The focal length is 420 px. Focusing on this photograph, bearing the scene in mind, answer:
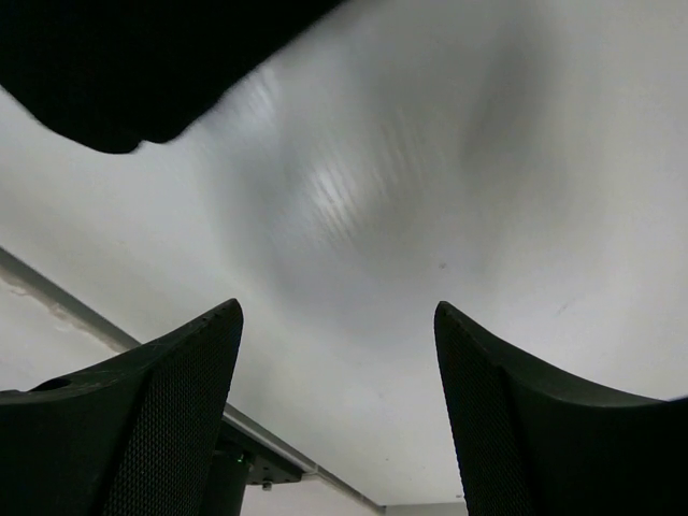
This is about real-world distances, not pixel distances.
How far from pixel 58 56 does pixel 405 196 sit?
0.123m

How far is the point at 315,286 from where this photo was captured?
0.211m

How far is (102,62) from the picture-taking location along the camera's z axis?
12.7cm

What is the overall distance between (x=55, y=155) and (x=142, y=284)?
0.260 feet

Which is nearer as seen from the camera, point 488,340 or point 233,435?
point 488,340

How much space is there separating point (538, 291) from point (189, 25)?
0.595 ft

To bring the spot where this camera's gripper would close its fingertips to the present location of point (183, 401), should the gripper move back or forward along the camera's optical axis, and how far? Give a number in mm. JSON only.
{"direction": "back", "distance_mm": 52}

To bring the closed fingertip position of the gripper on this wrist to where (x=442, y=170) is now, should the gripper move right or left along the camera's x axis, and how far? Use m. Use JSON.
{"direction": "right", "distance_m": 0.039}

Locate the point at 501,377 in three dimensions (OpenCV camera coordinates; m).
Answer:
(0.029, 0.024, 0.081)

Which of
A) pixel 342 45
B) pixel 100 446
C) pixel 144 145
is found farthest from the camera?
pixel 144 145

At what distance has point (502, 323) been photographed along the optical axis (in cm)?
22.6

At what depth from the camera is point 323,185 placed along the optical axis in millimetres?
164

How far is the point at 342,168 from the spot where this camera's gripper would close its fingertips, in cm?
5.2

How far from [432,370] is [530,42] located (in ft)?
0.652

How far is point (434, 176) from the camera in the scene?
0.520 ft

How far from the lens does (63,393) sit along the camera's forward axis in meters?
0.067

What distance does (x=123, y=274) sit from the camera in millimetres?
213

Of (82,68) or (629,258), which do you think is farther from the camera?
(629,258)

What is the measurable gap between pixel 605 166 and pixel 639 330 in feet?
0.394

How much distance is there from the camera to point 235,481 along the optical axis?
35.2cm

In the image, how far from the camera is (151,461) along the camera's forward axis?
8.2 cm

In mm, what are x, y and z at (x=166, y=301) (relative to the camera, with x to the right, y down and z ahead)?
(-102, 25, 228)

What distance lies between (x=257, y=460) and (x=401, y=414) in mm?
162

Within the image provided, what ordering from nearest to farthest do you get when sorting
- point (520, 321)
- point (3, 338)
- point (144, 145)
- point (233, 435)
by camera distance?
point (144, 145) < point (520, 321) < point (3, 338) < point (233, 435)

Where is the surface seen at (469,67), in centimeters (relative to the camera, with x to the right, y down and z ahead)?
(3.5, -5.7, 12.8)

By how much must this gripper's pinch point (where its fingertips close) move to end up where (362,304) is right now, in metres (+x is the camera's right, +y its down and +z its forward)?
(0.011, 0.007, 0.071)

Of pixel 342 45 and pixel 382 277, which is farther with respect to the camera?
pixel 382 277
